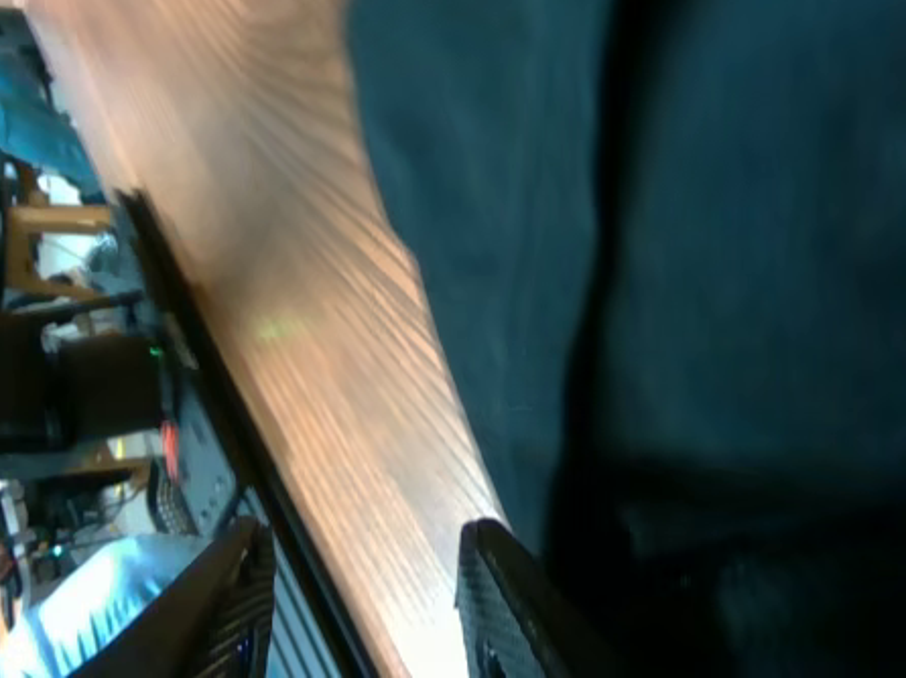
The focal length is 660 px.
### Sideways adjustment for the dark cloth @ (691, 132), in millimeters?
right by 85 millimeters

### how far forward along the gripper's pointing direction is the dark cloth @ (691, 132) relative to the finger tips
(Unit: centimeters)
10 centimeters

